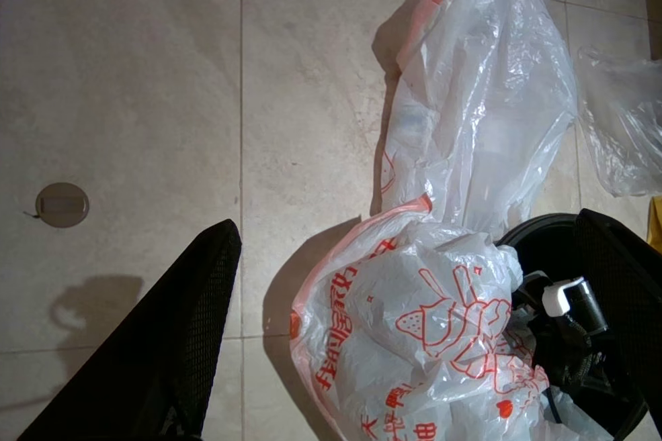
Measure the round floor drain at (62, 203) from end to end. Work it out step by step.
Actual size: about 5.7 cm
Edge pixels: (62, 182), (62, 227)
Apparent size = 227 - 182 = 45 px
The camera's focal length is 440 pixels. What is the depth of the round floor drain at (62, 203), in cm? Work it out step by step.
Distance = focal length * actual size / apparent size = 440 * 5.7 / 45 = 55.7 cm
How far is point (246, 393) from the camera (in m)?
0.60
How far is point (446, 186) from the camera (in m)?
0.62
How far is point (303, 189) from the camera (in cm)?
65.6
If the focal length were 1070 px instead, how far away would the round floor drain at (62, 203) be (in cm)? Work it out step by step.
Distance = focal length * actual size / apparent size = 1070 * 5.7 / 45 = 135.5 cm
